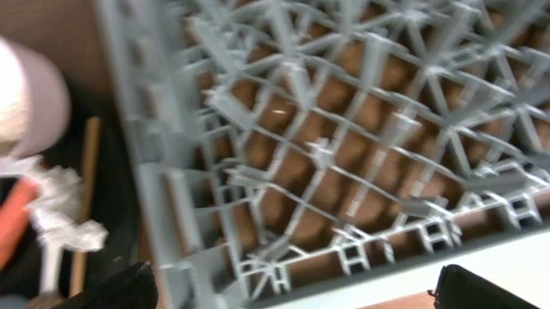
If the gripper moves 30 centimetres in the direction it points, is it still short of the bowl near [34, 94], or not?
no

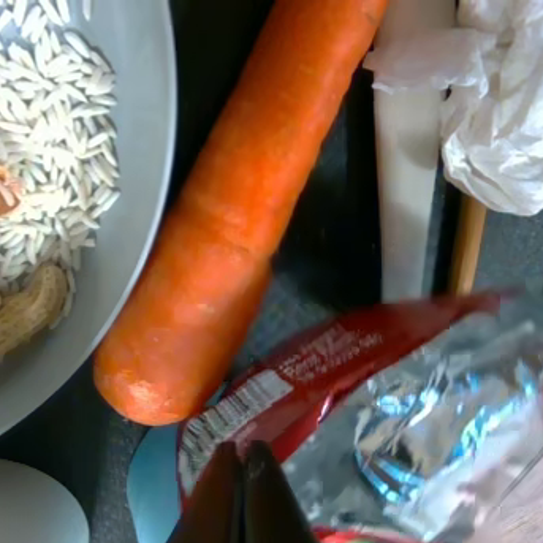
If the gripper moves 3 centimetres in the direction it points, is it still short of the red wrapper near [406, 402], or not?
no

